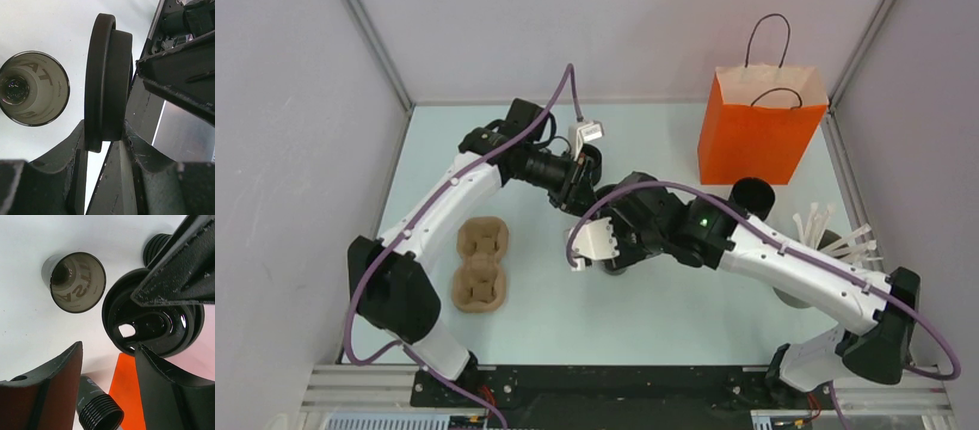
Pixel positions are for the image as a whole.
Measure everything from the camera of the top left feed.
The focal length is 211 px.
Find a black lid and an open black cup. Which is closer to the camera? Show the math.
Black lid: at (107, 80), depth ≈ 10.6 cm
Open black cup: at (32, 88), depth ≈ 32.7 cm
Comparison: 10.6 < 32.7
Closer to the camera: black lid
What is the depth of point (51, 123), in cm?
35.8
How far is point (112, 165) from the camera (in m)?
0.441
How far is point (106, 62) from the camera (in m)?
0.105
